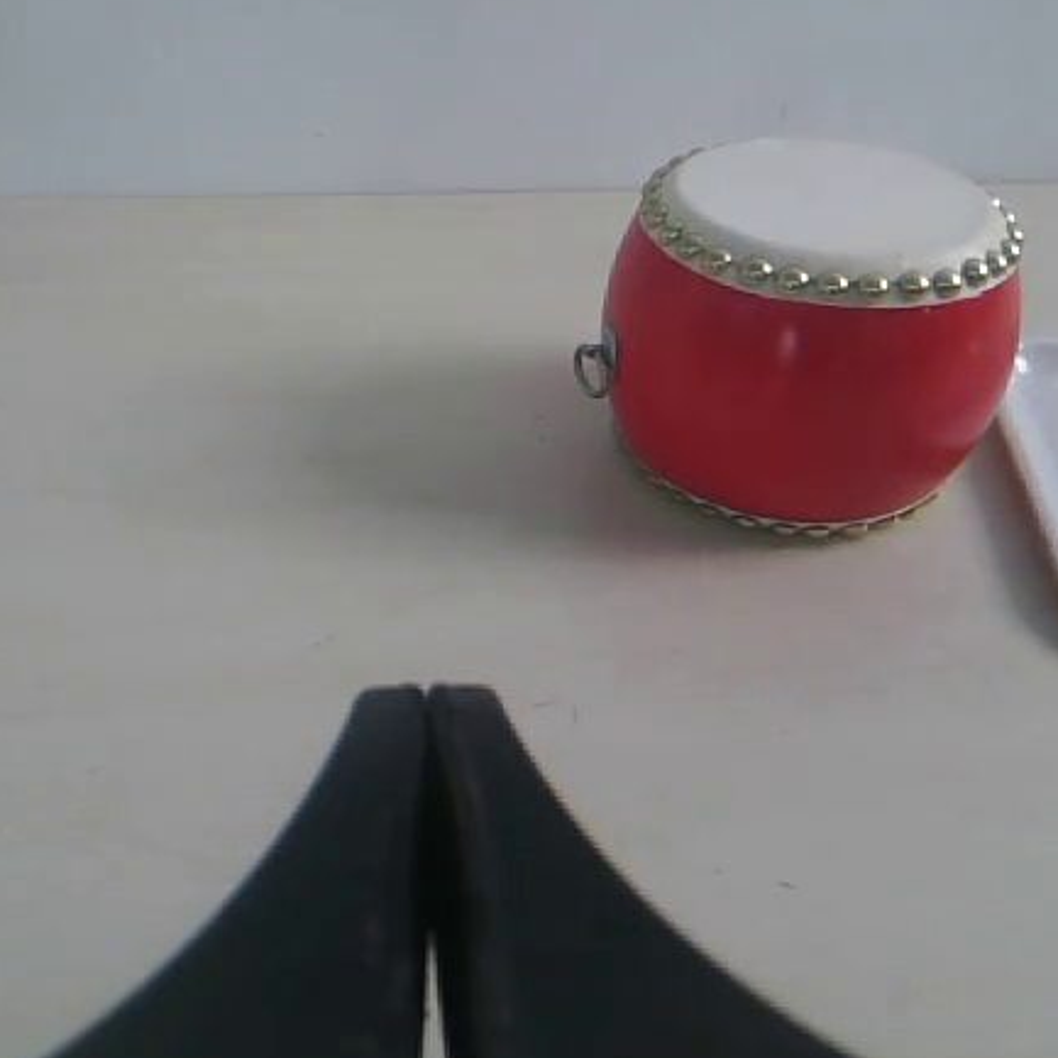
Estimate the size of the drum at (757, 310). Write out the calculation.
True span ≈ 13.3 cm
Edges: (617, 254), (996, 407)
Span in pixels = √((996 − 617)² + (407 − 254)²) = 409 px
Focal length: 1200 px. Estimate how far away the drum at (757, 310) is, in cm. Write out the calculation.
Distance = focal length × true span / span in pixels = 1200 × 13.3 / 409 = 39.0 cm
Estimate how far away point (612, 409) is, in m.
0.447
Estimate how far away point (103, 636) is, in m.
0.375
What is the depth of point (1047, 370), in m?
0.502
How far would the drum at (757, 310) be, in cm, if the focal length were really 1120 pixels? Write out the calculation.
Distance = focal length × true span / span in pixels = 1120 × 13.3 / 409 = 36.4 cm
